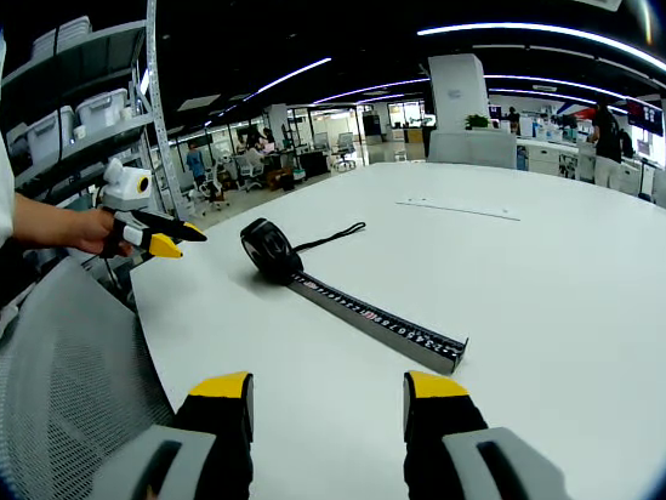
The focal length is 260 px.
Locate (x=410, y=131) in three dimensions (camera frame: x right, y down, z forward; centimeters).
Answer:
(180.2, -275.2, 531.7)

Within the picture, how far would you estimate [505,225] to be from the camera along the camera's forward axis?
0.405m

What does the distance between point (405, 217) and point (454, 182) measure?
1.120ft

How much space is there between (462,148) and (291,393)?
46.29 inches

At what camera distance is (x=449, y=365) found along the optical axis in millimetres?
179

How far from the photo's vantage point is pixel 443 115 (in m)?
4.234

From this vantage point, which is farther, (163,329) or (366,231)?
(366,231)

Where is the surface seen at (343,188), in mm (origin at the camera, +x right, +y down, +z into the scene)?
(36, -202, 828)

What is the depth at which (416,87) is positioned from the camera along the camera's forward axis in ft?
15.907

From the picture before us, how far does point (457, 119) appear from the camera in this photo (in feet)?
13.502

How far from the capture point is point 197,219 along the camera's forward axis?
385.9 cm

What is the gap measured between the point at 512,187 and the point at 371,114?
17.859 feet

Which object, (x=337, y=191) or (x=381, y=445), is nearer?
(x=381, y=445)

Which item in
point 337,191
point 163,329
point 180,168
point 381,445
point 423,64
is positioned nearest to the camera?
point 381,445

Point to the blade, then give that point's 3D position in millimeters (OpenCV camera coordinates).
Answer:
[377, 319], at (45, 69, 246)

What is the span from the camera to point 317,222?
1.846 feet

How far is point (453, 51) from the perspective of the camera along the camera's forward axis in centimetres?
353.3

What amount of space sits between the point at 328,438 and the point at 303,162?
506.2 centimetres
